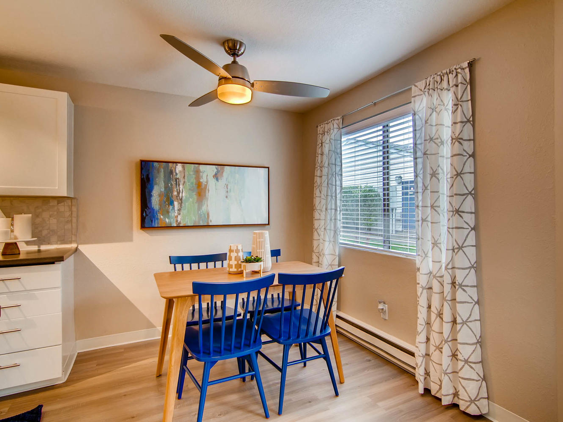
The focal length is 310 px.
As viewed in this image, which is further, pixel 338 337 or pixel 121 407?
pixel 338 337

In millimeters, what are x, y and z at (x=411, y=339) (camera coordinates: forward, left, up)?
(2466, -1052, -1038)

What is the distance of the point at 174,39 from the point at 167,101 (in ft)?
6.08

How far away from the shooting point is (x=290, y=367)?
2596 mm

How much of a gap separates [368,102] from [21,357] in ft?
11.3

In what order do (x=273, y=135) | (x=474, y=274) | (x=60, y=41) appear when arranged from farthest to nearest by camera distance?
(x=273, y=135), (x=60, y=41), (x=474, y=274)

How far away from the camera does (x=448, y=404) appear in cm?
200

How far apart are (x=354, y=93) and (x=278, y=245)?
196 centimetres

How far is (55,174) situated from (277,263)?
198 cm

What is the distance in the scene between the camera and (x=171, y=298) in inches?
69.3

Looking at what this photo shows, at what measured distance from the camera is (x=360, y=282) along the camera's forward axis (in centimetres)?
306

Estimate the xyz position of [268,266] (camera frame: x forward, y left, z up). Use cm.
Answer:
(235, 10, -42)

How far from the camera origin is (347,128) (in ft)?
10.7

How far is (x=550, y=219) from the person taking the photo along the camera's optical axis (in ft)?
5.21

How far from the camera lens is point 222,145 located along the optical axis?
3.56 m

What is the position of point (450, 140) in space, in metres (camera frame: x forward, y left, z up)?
(2.04, -1.14, 0.47)

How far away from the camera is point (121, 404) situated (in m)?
2.14

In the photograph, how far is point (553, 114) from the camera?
1.57 m

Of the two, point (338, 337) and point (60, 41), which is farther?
point (338, 337)

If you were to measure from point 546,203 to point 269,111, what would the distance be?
9.68ft

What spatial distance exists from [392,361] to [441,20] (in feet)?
8.49

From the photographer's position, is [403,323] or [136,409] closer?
[136,409]

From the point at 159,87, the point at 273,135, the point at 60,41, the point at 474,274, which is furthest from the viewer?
the point at 273,135
